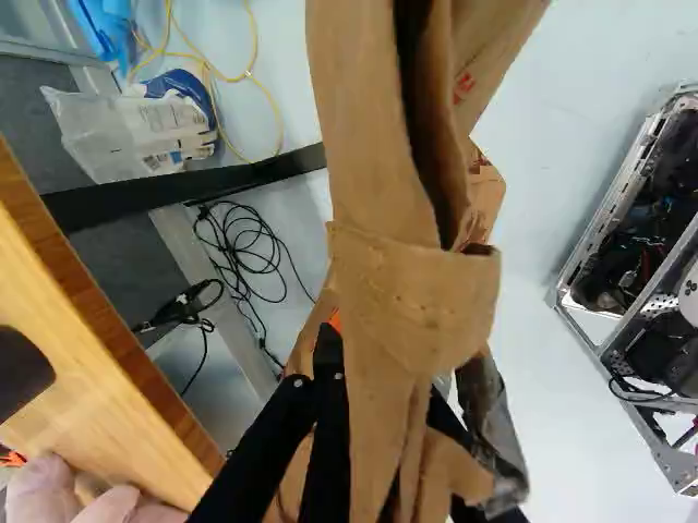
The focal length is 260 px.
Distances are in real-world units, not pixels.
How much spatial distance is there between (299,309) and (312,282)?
15.1 centimetres

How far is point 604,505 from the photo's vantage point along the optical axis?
44.32 inches

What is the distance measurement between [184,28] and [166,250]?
65.8cm

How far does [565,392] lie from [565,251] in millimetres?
551

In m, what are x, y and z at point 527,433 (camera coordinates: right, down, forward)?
(0.678, 0.651, 1.043)

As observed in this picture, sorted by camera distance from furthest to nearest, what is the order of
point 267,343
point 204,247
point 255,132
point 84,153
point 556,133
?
point 267,343 > point 204,247 > point 255,132 > point 556,133 > point 84,153

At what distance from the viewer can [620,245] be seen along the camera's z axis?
0.61 m

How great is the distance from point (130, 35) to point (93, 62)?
14.4 cm

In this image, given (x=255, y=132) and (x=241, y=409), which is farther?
(x=241, y=409)

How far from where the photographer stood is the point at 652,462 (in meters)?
0.97

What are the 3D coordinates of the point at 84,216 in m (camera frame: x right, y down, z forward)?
(-0.361, -0.073, 0.334)

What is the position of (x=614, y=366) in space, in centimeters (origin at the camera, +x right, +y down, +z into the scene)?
(50.6, 18.8, 50.8)

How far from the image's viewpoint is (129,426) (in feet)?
0.77

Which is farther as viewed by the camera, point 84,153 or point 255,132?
point 255,132

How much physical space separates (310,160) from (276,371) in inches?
38.25

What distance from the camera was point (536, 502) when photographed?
47.72 inches

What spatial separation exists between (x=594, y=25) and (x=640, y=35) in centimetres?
9.7

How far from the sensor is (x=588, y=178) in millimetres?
654

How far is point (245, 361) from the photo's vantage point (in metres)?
1.12

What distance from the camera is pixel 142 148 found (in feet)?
2.10

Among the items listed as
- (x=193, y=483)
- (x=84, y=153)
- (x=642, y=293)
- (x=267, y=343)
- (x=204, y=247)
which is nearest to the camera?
(x=193, y=483)

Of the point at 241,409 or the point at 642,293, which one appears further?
the point at 241,409

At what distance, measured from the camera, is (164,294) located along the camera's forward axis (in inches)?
33.91
